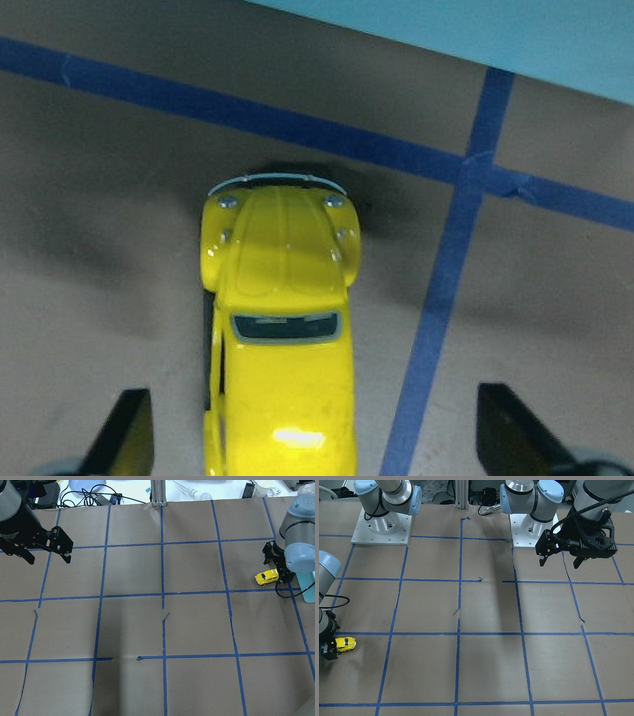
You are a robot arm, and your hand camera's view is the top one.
- Homework: in the wrist camera image, how far above or below the gripper axis is the yellow beetle car at column 280, row 355?
- up 2.0 cm
- lateral delta fingertips to the yellow beetle car at column 280, row 355
- left 1.0 cm
